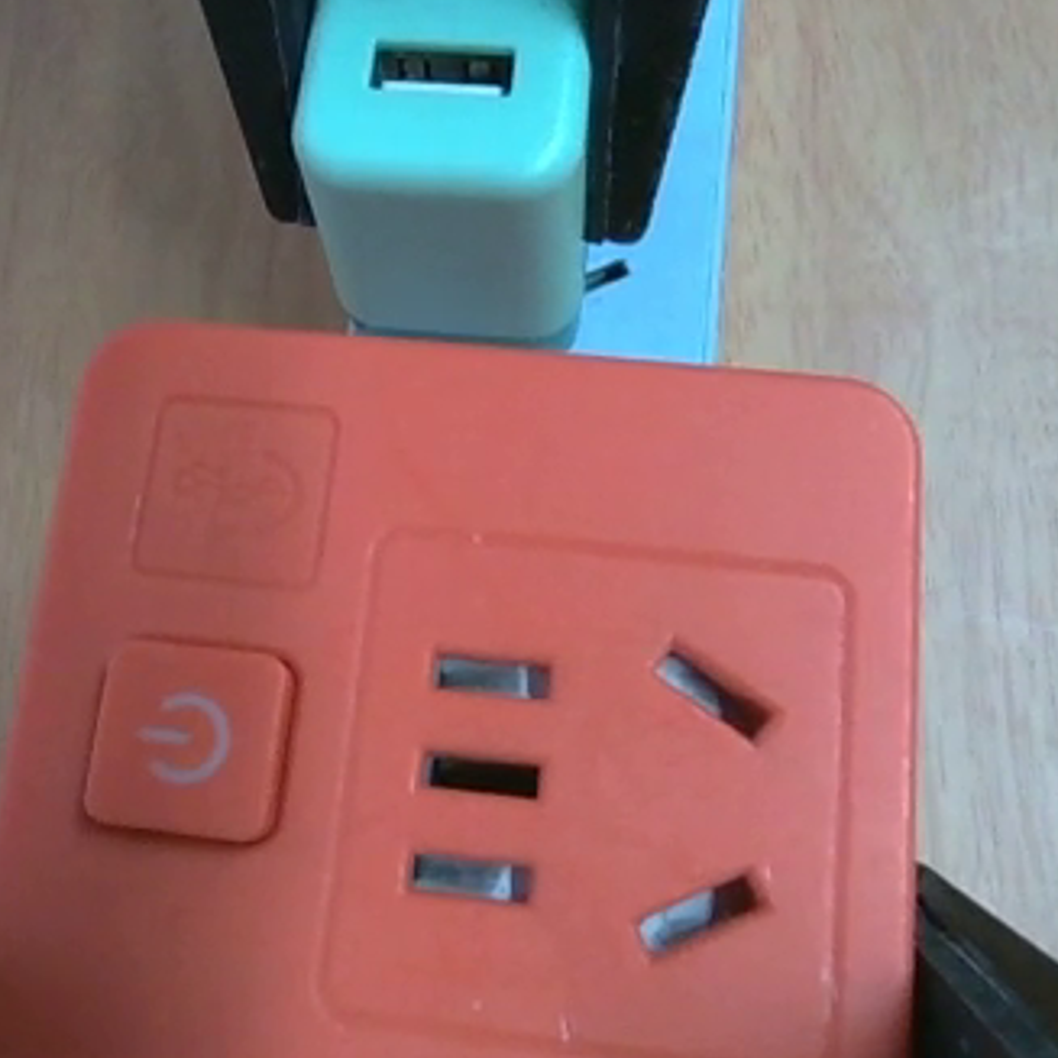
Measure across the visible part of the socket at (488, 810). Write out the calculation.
True size ≈ 5.8 cm
Edge pixels: (5, 777), (912, 839)
Size in the image = √((912 − 5)² + (839 − 777)²) = 909 px
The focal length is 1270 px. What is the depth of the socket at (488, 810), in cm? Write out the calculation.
Distance = focal length × true size ÷ size in the image = 1270 × 5.8 ÷ 909 = 8.1 cm
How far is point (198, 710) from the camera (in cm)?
8.2
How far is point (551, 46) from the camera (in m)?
0.11
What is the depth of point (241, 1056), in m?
0.08
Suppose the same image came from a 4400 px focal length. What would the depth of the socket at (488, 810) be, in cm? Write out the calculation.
Distance = focal length × true size ÷ size in the image = 4400 × 5.8 ÷ 909 = 28.1 cm
